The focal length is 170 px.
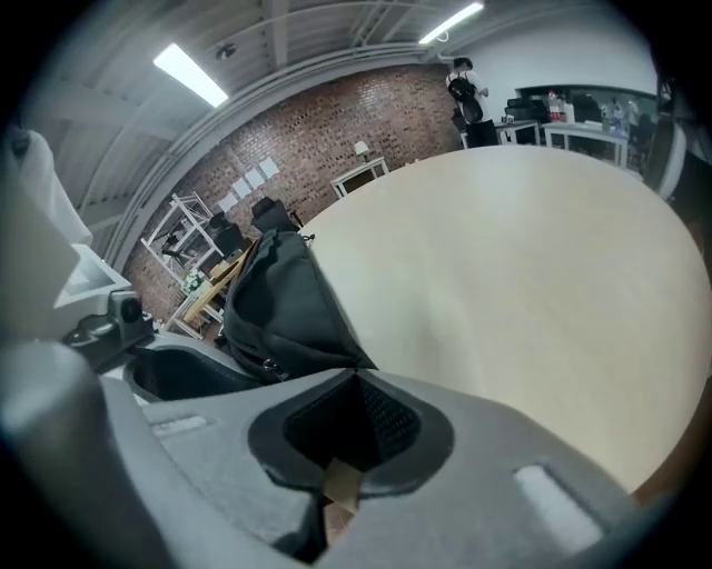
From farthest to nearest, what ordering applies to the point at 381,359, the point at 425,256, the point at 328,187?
the point at 328,187 > the point at 425,256 > the point at 381,359

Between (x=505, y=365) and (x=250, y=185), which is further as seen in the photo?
(x=250, y=185)

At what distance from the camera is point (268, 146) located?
1941mm

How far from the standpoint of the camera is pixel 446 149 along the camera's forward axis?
107.29 inches

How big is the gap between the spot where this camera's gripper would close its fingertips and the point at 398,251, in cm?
15.3

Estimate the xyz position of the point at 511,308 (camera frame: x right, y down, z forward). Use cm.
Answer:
(11.0, 1.7, 9.6)

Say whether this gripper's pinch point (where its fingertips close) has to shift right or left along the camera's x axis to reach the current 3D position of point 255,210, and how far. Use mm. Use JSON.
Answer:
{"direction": "left", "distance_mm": 1392}

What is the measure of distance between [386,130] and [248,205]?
268.4 cm

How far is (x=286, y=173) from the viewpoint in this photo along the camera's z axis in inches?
88.76

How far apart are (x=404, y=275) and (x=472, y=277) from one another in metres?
0.068

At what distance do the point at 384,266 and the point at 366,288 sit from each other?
3.8 centimetres

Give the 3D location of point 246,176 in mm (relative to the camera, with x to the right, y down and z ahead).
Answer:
(-1753, -1702, 2052)

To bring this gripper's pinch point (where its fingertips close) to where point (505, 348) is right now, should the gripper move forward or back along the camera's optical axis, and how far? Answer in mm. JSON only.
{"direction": "back", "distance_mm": 25}

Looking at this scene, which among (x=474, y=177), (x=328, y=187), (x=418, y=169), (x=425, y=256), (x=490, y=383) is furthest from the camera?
(x=328, y=187)

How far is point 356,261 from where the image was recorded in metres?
0.242

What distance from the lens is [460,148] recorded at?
9.046 ft

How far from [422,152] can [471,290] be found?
12.535 ft

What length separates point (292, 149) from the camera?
82.05 inches

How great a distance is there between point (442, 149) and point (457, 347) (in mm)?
4220

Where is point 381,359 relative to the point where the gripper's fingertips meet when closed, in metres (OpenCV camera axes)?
(0.024, 0.003, 0.013)

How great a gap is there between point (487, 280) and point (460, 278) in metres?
0.024

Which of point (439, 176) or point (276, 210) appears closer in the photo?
point (439, 176)

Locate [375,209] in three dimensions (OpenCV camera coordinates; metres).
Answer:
(0.040, -0.182, 0.382)

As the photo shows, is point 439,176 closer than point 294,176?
Yes

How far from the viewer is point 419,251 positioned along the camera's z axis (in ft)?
0.626

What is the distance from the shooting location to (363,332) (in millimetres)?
145

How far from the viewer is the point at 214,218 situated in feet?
4.588
